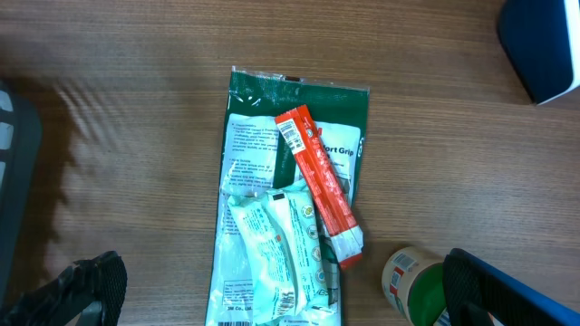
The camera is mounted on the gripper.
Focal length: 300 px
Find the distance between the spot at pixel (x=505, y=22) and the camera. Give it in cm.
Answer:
Somewhere near 30.5 centimetres.
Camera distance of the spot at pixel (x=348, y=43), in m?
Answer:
0.308 metres, roughly.
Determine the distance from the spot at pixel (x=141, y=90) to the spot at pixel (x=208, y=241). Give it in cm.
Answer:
It's about 16.4 centimetres.
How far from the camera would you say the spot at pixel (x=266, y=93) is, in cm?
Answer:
Approximately 28.8 centimetres.
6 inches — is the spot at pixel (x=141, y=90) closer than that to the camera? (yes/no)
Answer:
No.
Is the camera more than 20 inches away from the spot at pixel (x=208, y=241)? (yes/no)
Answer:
No.
